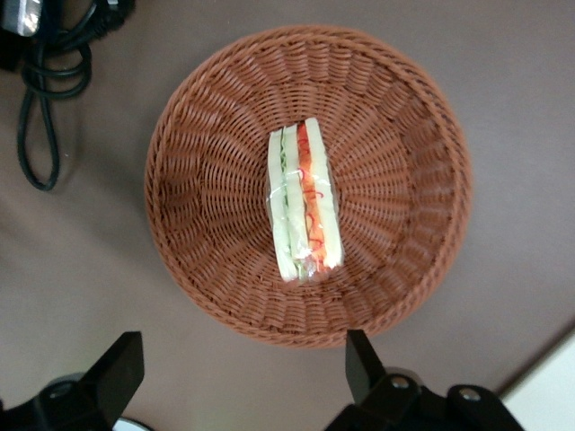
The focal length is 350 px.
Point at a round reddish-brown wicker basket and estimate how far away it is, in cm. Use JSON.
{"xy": [207, 108], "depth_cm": 32.3}
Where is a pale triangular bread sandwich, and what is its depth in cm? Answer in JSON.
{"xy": [305, 200], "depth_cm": 27.2}
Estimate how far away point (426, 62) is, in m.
0.330
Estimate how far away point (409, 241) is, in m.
0.342
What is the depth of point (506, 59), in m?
0.324
